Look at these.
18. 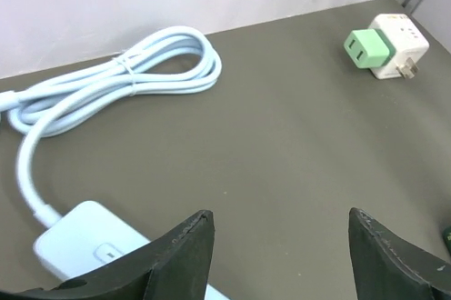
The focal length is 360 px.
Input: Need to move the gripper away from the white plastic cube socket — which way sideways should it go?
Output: left
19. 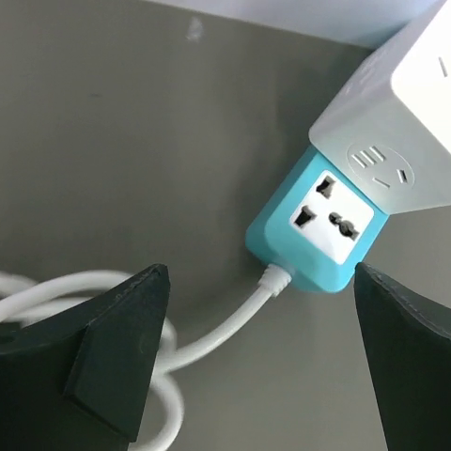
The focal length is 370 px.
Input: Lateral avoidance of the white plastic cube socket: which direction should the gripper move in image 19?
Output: left
